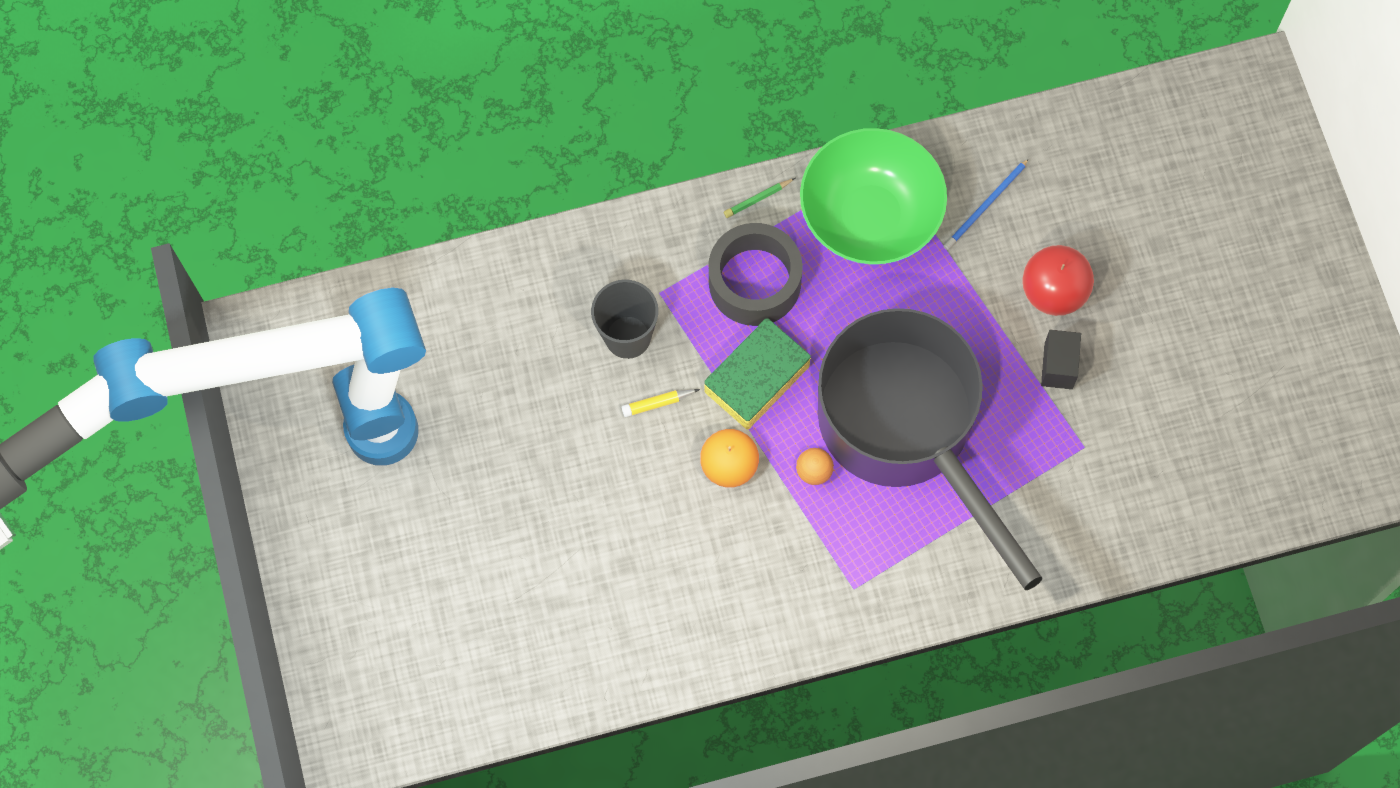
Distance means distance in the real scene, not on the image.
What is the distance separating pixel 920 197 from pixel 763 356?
0.848 ft

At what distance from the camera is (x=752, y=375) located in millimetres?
2583

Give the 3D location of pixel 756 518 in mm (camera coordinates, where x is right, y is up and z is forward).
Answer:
(60, -132, 2573)

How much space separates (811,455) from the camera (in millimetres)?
2552

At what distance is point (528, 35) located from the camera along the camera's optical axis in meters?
3.75

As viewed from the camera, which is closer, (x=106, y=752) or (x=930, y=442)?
(x=930, y=442)

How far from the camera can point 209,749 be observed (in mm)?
3415

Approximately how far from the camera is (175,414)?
3570 mm

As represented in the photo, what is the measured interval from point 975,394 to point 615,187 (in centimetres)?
124.2

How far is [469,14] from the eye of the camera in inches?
148.32

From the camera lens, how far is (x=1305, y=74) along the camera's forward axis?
271.0cm

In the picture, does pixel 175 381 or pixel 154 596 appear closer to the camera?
pixel 175 381

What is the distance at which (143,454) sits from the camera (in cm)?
355.2

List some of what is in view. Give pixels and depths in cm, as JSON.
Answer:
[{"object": "ball", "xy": [814, 466], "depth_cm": 254.7}, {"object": "pen", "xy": [985, 205], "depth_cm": 267.0}]

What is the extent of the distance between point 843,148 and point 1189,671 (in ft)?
2.47

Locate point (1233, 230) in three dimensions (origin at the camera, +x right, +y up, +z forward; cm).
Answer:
(58.6, 18.0, 266.7)

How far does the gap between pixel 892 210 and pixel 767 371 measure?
9.58 inches

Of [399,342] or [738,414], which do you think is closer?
[399,342]
